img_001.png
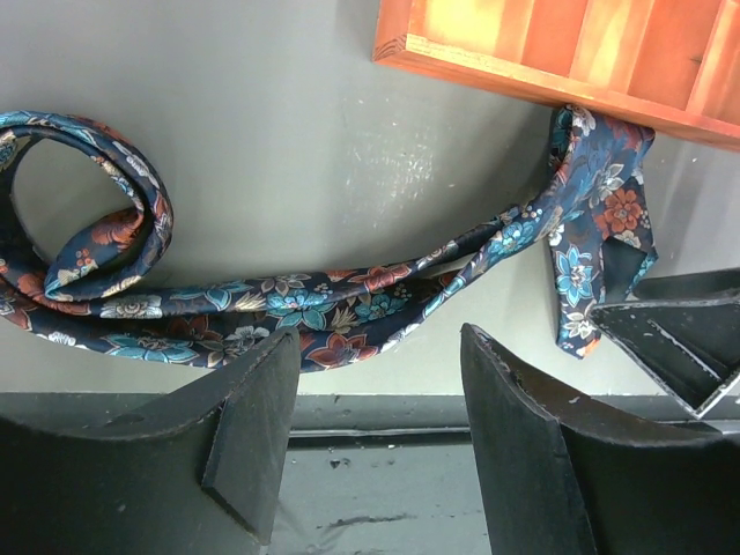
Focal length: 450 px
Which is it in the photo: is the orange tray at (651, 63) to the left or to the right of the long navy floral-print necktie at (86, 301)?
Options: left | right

right

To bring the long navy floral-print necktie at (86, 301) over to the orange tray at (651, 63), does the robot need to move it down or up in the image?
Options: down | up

up

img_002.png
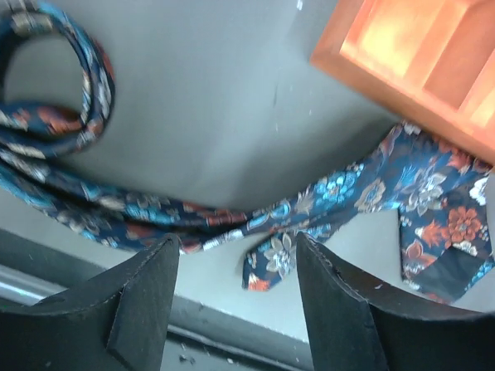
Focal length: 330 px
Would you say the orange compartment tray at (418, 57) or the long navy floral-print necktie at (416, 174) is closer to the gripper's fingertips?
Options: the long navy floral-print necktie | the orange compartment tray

the long navy floral-print necktie

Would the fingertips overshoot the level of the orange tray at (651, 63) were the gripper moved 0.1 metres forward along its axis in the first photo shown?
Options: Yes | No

No

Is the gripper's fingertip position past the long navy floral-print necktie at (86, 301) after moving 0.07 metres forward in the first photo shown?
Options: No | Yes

Yes

